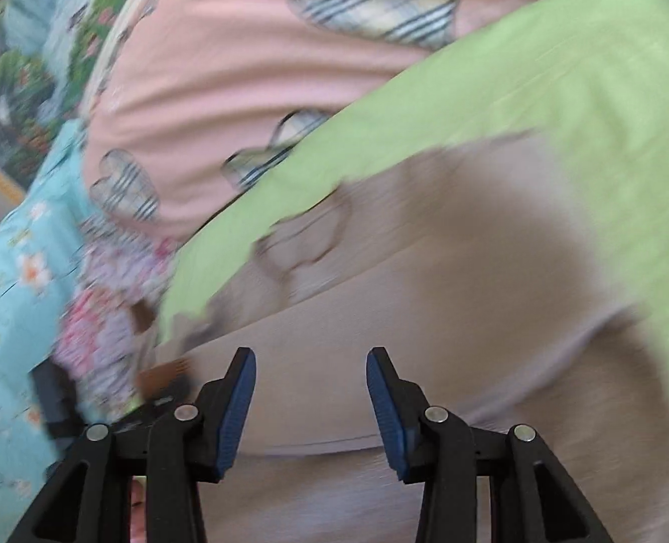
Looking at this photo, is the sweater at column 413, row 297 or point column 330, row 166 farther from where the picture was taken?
point column 330, row 166
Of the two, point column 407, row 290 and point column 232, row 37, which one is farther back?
point column 232, row 37
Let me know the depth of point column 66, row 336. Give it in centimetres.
43.1
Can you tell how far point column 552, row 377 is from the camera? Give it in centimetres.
12.1
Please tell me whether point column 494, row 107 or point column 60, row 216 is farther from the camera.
point column 60, row 216
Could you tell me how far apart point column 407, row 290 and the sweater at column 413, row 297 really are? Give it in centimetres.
0.8
